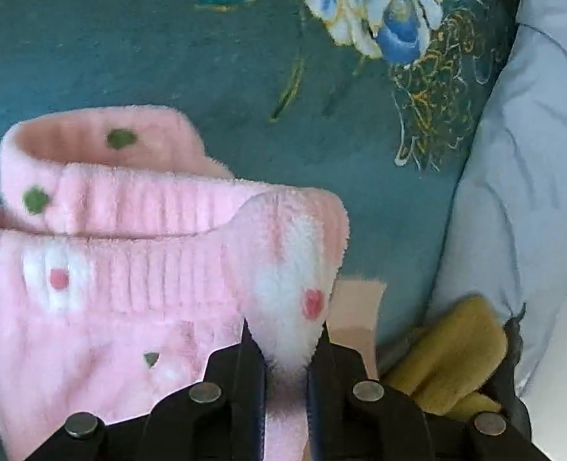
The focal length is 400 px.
the surface at [421, 97] depth (from camera) - 38.1 cm.
sensor-to-surface at [466, 94] distance - 44.4 cm.
depth at the yellow cloth seen at [456, 351] - 44.1 cm.
the teal flowered blanket seen at [54, 13] range from camera - 16.2 cm.
farther from viewpoint the surface at [276, 139] vs the surface at [76, 66] - The surface at [276, 139].
distance from camera to the surface at [169, 40] - 21.0 cm.
